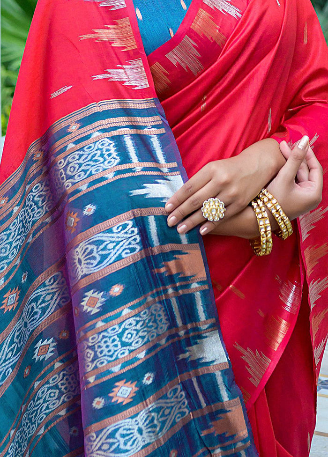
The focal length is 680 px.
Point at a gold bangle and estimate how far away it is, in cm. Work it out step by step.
Pixel: (264, 229)
Edges: (259, 198), (264, 255)
Apparent size = sqrt((264 - 259)^2 + (255 - 198)^2) = 57 px
Real size ≈ 6.2 cm
Depth = focal length * real size / apparent size = 680 * 6.2 / 57 = 74.0 cm
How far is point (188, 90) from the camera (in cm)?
76.8
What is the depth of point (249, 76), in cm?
79.1
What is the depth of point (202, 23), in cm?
76.4
